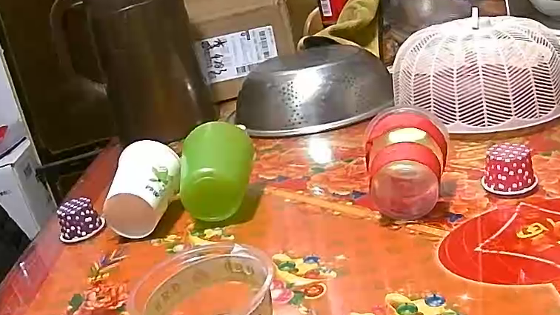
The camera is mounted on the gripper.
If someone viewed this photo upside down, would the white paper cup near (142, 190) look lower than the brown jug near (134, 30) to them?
no
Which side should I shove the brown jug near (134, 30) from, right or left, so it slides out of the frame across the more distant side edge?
left
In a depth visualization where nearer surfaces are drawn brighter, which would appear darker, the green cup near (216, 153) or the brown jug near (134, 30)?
the brown jug
